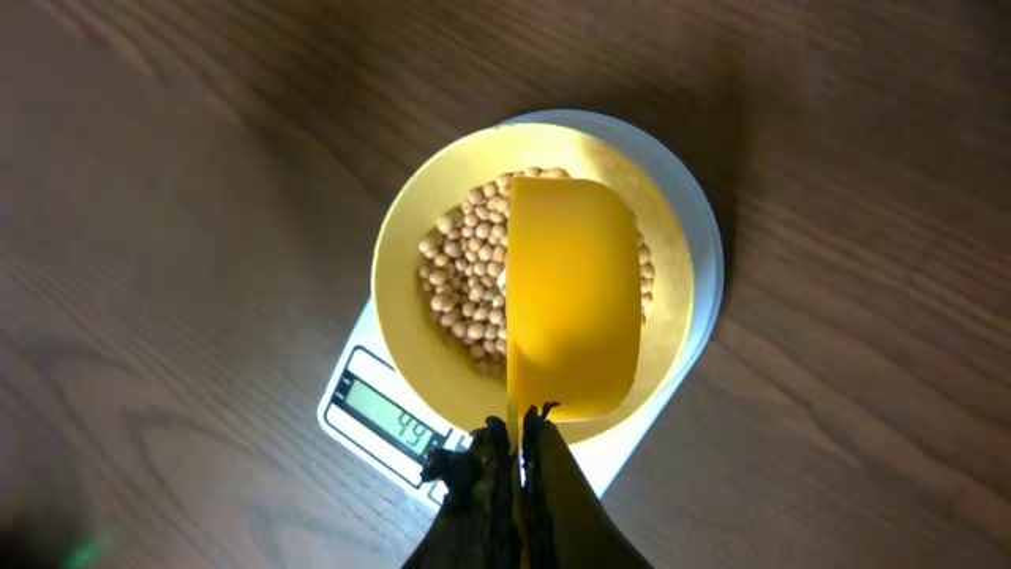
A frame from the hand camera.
<question>is the yellow scoop at pixel (574,239) thinner than 0.02 metres across
Format: JSON</question>
<answer>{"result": false}</answer>
<question>The yellow scoop at pixel (574,239) — real length, in m? Format: JSON</question>
<answer>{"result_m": 0.056}</answer>
<question>Tell me how far into the scene the bowl sits, measured from the camera. Answer in m. Format: JSON</question>
<answer>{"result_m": 0.211}</answer>
